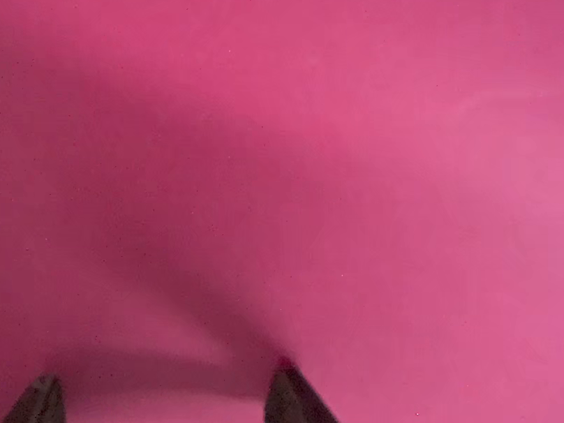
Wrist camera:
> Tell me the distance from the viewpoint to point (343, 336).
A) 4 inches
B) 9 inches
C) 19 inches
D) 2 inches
A)
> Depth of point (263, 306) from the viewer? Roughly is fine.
4 inches
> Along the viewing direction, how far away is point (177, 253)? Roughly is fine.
3 inches
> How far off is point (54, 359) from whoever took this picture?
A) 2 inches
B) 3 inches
B)
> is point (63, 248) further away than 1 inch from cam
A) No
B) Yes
B)
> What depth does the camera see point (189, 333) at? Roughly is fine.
4 inches
